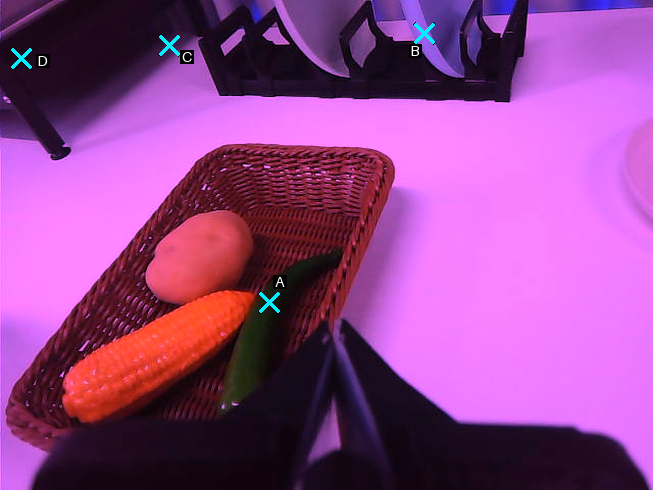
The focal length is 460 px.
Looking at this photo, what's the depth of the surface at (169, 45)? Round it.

Approx. 88 cm.

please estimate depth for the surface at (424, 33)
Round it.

Approx. 46 cm.

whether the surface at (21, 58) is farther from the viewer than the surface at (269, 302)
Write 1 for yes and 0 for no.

1

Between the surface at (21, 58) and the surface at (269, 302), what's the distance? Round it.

Approx. 52 cm.

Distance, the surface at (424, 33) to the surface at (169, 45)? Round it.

Approx. 60 cm.

